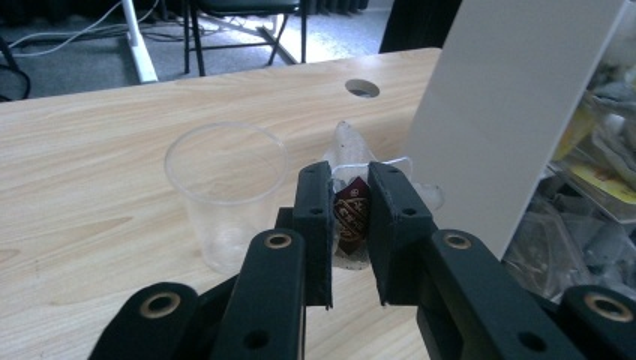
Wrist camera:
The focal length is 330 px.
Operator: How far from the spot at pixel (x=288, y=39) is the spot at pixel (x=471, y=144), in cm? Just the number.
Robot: 183.5
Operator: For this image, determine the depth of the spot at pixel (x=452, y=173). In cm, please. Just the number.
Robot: 21.7
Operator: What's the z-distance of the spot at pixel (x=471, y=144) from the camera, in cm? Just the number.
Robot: 19.8
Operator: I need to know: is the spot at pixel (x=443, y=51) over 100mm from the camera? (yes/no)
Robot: Yes.
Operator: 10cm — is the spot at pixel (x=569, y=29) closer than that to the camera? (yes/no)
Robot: No.
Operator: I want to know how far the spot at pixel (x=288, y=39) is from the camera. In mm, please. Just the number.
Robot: 1840
